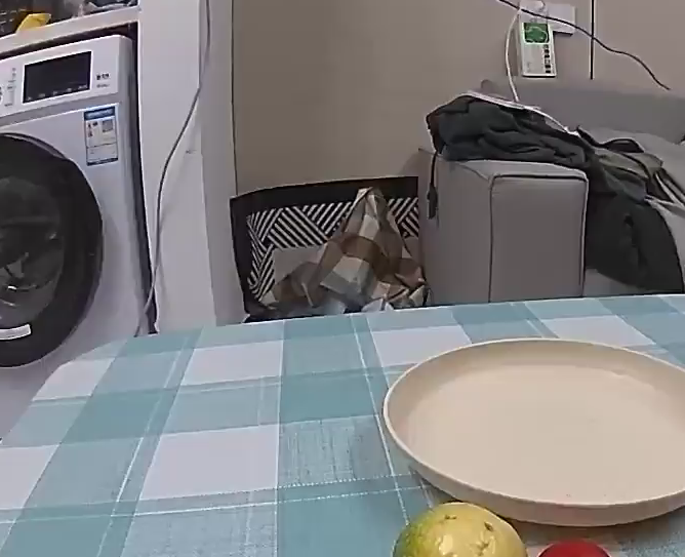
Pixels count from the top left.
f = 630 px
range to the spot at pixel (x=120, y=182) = 1.20 m
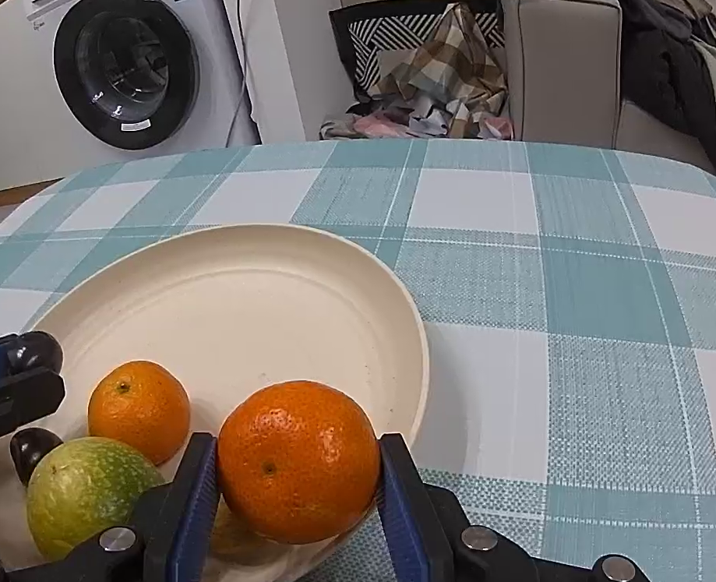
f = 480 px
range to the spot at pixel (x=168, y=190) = 0.37 m
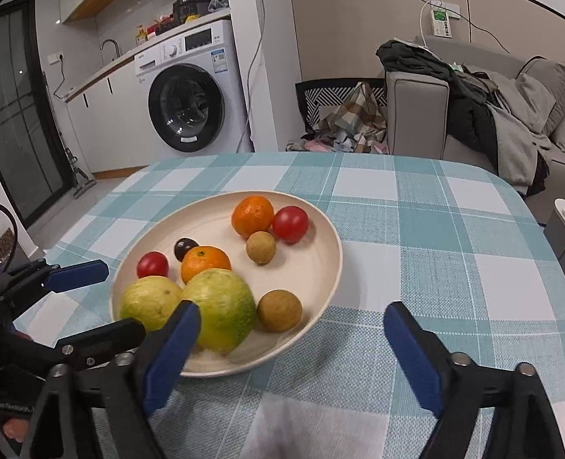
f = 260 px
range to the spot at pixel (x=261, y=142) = 1.22 m
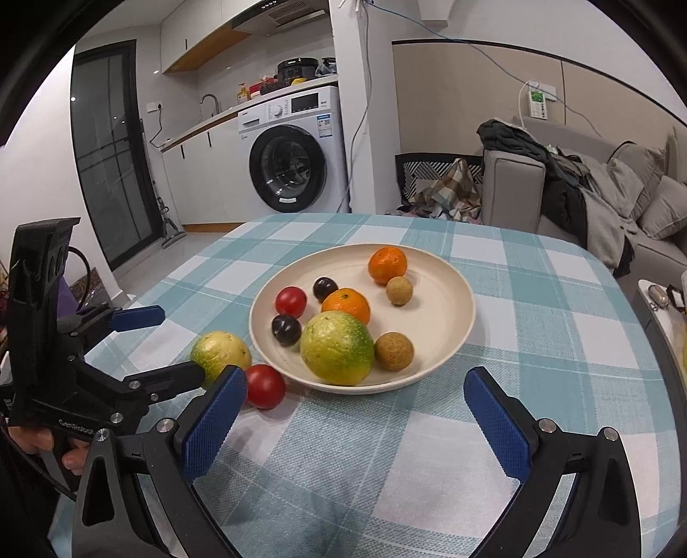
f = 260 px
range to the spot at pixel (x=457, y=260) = 0.31 m
